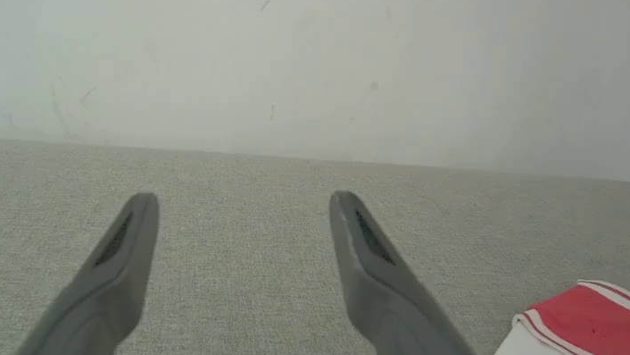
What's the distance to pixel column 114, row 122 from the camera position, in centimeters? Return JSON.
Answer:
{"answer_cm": 52.1}
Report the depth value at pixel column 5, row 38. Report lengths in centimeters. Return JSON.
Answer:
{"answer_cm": 44.0}
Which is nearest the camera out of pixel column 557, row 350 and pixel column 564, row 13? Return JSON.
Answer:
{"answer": "pixel column 557, row 350"}
